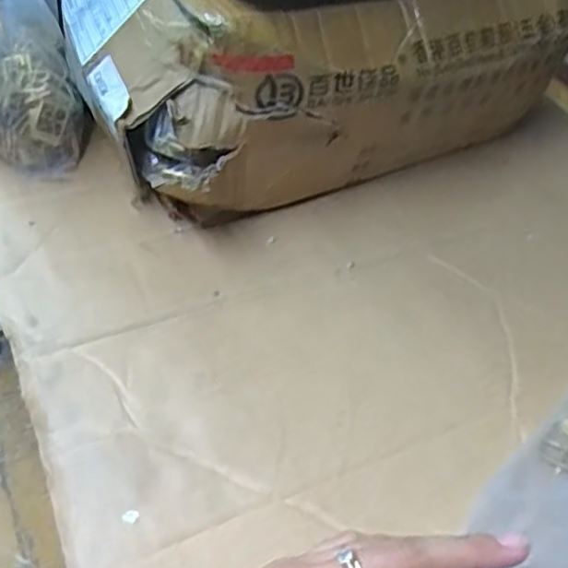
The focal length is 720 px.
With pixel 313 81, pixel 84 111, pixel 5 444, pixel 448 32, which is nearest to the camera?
pixel 313 81

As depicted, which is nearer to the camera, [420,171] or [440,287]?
[440,287]

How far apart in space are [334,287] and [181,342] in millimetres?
116

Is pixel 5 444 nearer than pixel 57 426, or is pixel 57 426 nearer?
pixel 57 426

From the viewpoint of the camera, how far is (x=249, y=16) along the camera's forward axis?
0.45 m

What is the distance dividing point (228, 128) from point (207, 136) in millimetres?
15

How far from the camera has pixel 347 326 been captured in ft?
1.57

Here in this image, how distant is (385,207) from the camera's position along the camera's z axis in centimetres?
56.3

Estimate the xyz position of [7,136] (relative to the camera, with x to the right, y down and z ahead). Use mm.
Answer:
(-211, -112, 528)

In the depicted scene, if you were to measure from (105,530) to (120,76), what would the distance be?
0.29 metres

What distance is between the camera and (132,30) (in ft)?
1.61

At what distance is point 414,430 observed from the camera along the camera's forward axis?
0.43 m

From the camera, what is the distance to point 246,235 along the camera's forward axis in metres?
0.53

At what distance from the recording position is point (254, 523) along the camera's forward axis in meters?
0.38

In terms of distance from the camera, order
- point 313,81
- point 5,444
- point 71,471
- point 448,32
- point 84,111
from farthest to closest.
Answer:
point 5,444, point 84,111, point 448,32, point 313,81, point 71,471

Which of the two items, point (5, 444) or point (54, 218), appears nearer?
point (54, 218)

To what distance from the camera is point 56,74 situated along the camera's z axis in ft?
1.83

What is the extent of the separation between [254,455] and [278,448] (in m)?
0.01

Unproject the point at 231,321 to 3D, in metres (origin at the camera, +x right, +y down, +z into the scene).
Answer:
(-0.034, 0.024, 0.469)

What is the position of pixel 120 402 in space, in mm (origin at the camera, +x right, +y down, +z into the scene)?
(-93, 67, 413)

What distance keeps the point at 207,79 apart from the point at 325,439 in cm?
23.6

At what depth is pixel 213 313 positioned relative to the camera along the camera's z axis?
18.65 inches

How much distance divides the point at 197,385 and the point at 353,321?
115 millimetres
